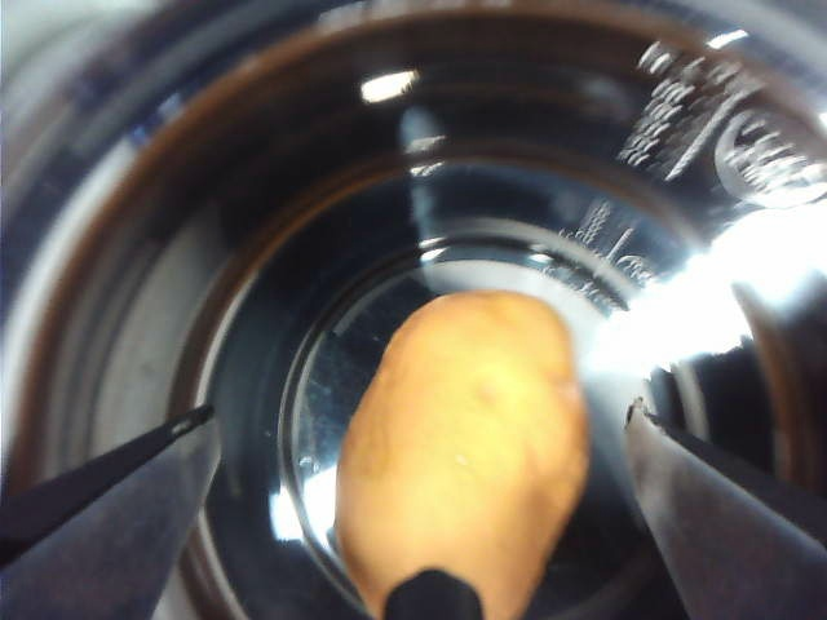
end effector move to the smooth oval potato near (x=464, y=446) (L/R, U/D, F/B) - Right by 0.4 inches, down by 0.2 inches, back by 0.2 inches.
